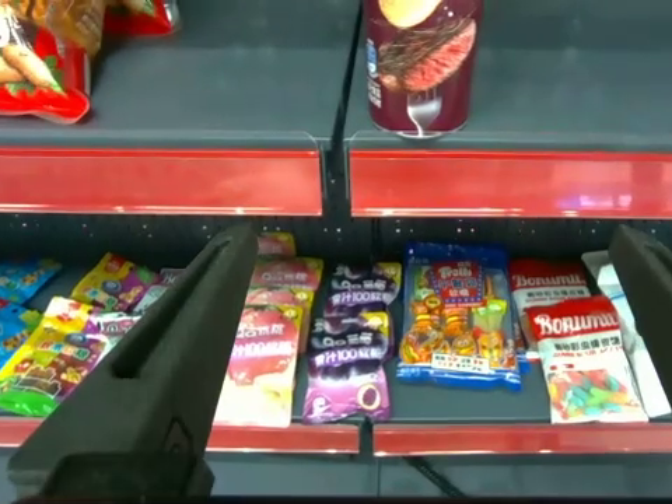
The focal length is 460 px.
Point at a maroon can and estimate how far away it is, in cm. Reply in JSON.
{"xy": [420, 30], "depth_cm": 23.0}
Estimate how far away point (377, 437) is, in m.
0.566
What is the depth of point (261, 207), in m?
0.282
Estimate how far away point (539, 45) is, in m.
0.377
